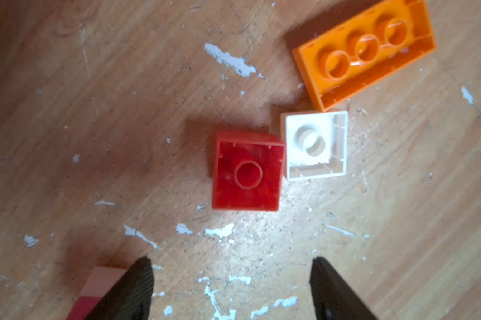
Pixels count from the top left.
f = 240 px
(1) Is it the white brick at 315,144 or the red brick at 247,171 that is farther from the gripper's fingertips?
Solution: the white brick
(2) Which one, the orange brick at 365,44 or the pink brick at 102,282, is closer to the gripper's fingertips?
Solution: the pink brick
